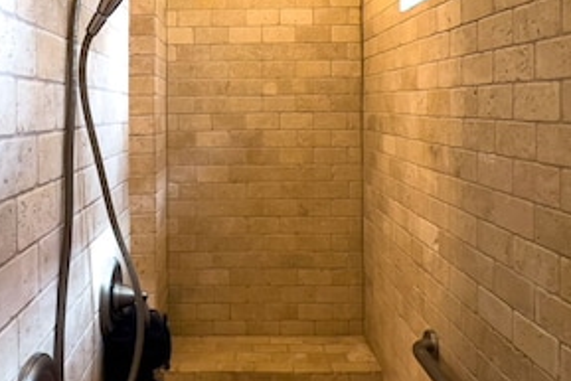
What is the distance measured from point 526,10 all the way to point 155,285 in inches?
77.3

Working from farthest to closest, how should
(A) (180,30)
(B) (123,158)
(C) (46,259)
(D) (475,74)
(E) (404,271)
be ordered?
(A) (180,30)
(E) (404,271)
(B) (123,158)
(D) (475,74)
(C) (46,259)

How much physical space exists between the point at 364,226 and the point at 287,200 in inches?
16.5

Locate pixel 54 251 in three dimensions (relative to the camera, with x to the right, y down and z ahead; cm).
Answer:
(-48, 12, 119)

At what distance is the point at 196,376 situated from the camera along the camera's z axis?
2.84 m

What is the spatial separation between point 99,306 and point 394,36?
1.66 meters

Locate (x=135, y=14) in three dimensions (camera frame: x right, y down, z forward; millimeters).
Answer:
(-686, -802, 2575)

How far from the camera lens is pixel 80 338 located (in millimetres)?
1417

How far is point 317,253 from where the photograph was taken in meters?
3.28

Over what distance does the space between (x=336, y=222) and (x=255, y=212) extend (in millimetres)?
432

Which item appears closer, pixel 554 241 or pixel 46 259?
pixel 46 259

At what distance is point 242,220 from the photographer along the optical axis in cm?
322

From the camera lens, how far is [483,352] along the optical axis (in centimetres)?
172

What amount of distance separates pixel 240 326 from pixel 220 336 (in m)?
0.12

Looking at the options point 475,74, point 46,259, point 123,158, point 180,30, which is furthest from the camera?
point 180,30

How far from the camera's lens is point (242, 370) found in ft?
9.41

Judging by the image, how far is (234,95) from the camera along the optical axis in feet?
10.3

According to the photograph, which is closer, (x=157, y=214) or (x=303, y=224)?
(x=157, y=214)

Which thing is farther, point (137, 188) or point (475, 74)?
point (137, 188)

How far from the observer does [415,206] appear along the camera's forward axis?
2.31m

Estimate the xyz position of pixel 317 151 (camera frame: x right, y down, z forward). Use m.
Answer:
(0.15, -0.22, 3.22)

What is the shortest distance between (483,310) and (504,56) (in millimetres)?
676

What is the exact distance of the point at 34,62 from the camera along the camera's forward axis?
3.38ft
